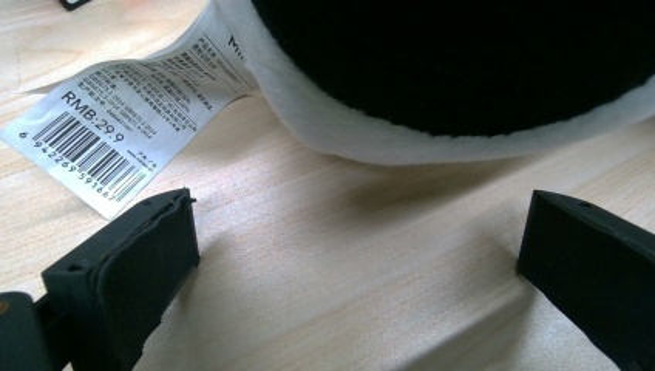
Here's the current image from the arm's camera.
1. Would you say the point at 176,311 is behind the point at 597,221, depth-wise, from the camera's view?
yes
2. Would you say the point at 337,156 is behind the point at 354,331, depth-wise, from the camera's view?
yes
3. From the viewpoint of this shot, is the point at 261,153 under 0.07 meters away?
no
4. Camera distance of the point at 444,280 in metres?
0.095 meters
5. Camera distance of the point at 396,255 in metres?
0.098 meters
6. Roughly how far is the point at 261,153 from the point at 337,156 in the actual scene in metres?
0.026 meters
